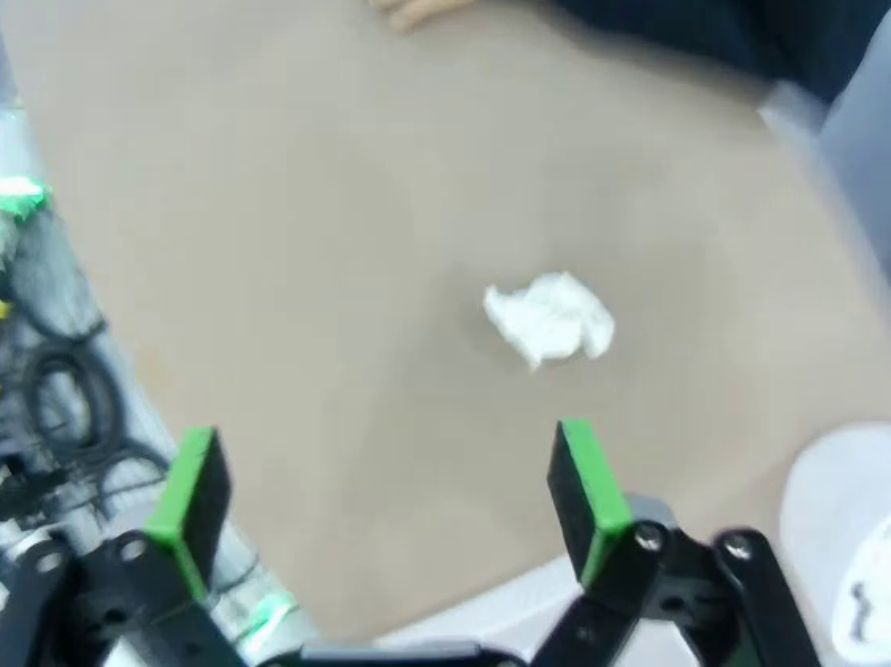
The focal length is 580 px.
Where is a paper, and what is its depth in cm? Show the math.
Position in the image: (550, 319)
Endpoints: (498, 330), (605, 309)
Apparent size = sqrt((605 - 498)^2 + (330 - 309)^2) = 109 px
Physical size: about 7.8 cm
Depth = focal length * physical size / apparent size = 580 * 7.8 / 109 = 41.5 cm
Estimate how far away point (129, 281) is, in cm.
49.8
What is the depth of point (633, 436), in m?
0.410
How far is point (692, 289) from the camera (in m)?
0.390
